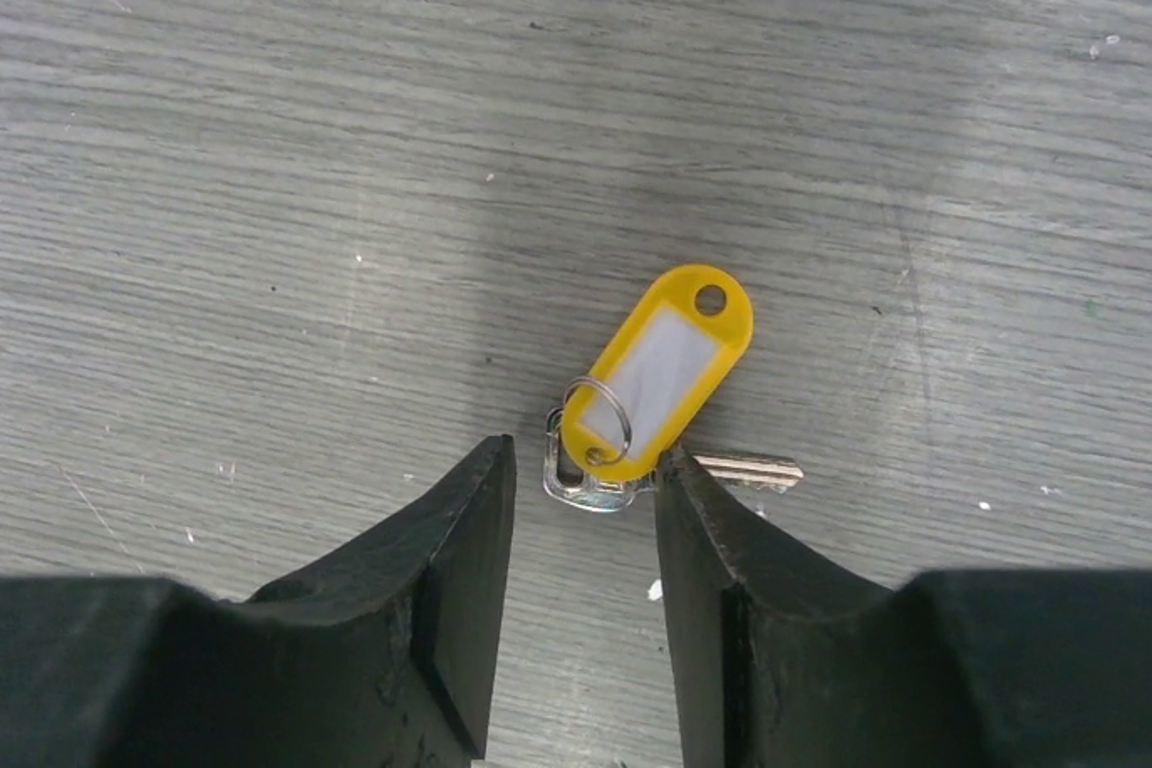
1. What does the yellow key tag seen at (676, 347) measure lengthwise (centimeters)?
around 4.8 centimeters
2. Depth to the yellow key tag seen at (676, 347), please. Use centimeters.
13.6 centimeters, roughly.
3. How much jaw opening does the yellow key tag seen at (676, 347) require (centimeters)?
I'd estimate 2.1 centimeters.
